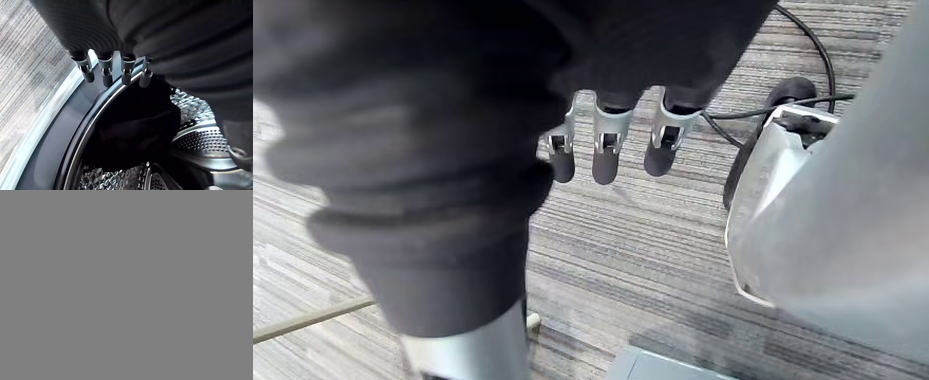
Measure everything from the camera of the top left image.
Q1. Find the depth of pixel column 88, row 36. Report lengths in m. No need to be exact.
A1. 0.07

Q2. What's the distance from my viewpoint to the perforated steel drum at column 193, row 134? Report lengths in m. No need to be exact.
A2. 0.49

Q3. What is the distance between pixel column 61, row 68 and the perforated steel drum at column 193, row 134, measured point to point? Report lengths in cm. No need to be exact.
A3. 59

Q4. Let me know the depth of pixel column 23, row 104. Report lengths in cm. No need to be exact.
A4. 48

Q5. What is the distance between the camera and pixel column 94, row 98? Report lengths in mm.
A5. 224

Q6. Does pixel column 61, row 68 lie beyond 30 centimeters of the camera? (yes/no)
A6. yes

